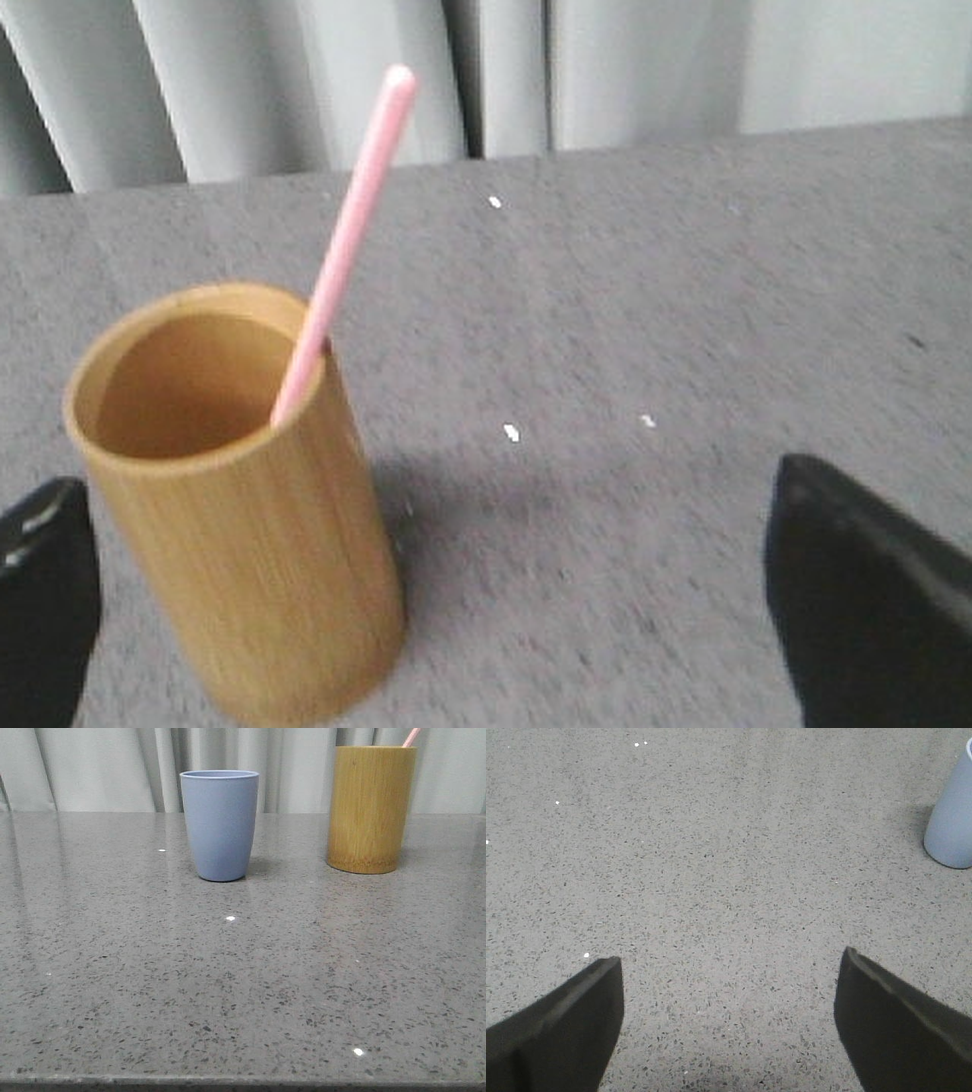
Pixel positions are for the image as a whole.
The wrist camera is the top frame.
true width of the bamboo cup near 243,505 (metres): 0.072
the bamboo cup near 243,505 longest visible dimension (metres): 0.149
